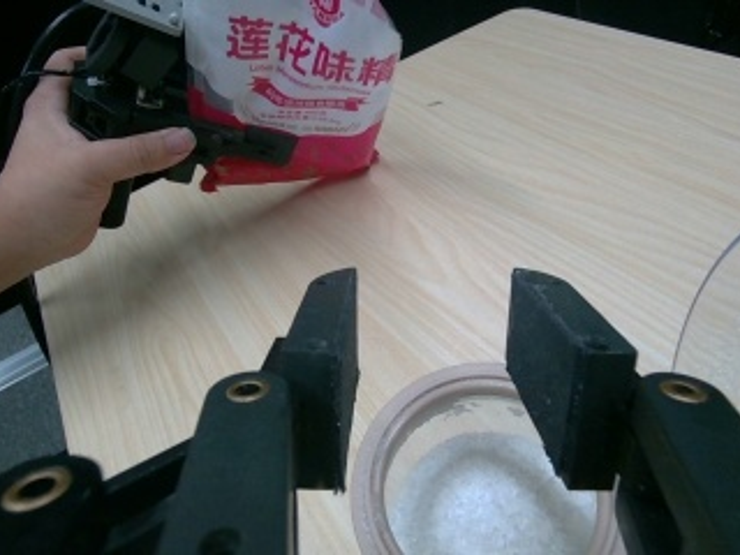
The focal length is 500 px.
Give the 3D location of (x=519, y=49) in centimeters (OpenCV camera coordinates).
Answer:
(15.8, -24.2, 52.4)

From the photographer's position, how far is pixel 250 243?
1.282 ft

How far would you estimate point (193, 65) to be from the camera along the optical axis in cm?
29.6

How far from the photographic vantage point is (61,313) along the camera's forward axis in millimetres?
383

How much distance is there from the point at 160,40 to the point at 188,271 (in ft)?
0.539

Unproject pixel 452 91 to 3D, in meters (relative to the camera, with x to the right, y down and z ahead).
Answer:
(0.081, -0.183, 0.491)

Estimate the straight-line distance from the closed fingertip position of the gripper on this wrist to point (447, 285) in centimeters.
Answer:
21.0

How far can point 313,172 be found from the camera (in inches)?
15.52

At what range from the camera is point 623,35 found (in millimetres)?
503

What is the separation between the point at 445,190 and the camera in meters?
0.384

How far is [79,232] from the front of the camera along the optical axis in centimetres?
30.6

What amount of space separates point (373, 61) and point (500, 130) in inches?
5.91

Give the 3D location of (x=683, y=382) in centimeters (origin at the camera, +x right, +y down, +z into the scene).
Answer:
(4.4, 1.5, 6.8)

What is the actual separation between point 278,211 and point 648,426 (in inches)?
14.71

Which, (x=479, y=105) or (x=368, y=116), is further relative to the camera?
(x=479, y=105)

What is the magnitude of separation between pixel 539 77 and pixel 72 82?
1.275 feet

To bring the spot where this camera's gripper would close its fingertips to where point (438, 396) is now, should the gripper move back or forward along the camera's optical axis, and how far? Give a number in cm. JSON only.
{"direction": "forward", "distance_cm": 5.2}

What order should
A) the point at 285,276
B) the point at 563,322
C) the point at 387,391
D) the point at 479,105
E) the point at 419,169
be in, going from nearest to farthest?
the point at 563,322 → the point at 387,391 → the point at 285,276 → the point at 419,169 → the point at 479,105

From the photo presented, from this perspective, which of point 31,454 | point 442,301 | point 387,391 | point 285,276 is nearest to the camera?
point 387,391

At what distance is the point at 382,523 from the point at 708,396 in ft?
0.336

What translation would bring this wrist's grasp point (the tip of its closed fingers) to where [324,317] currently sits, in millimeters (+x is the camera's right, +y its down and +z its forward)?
(-21, 0, -29)

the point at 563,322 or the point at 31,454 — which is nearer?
the point at 563,322

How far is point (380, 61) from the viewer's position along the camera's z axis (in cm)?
32.9

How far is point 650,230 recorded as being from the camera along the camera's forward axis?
1.028 ft

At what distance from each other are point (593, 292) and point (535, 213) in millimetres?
79

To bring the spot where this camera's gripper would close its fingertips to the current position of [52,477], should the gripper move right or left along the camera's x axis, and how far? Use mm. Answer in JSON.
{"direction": "left", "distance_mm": 50}

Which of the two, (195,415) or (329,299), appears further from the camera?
(195,415)
